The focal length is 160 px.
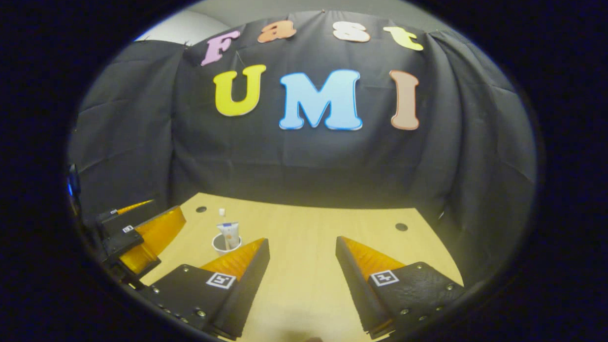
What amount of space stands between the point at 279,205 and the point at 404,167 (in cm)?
59.4

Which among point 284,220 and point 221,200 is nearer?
point 284,220

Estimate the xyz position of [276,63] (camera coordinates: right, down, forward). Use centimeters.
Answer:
(-12.9, -59.1, 59.1)

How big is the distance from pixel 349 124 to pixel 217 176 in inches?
29.61

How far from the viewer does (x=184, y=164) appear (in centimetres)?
79.3

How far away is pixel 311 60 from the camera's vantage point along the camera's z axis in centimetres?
56.0

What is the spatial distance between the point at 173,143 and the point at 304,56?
983mm

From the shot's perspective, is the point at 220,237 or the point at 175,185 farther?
the point at 175,185

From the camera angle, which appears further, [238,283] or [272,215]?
[272,215]

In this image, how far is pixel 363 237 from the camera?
18.36 inches

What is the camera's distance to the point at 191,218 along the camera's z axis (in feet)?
1.66

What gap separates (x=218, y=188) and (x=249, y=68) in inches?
30.66

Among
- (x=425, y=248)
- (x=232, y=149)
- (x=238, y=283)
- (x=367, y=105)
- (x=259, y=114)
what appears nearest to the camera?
(x=238, y=283)

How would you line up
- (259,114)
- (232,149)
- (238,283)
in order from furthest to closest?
(232,149)
(259,114)
(238,283)

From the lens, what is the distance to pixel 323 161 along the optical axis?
0.66 metres

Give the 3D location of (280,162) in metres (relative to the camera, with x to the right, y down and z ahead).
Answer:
(-0.106, -0.043, 0.706)

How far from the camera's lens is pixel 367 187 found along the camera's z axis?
2.167 ft

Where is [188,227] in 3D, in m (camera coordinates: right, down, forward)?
(-0.444, 0.243, 0.449)

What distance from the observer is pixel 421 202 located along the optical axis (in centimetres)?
62.0

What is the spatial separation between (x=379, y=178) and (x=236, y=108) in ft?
2.55

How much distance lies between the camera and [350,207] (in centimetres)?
70.2

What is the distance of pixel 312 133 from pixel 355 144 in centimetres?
18.3

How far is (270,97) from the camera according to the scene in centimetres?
64.3
